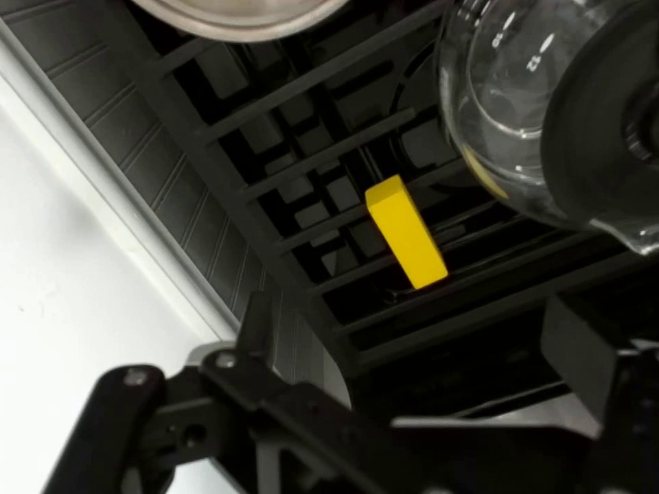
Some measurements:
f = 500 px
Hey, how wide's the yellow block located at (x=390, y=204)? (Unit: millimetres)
28 millimetres
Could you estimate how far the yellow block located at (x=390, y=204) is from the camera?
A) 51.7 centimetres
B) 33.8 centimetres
B)
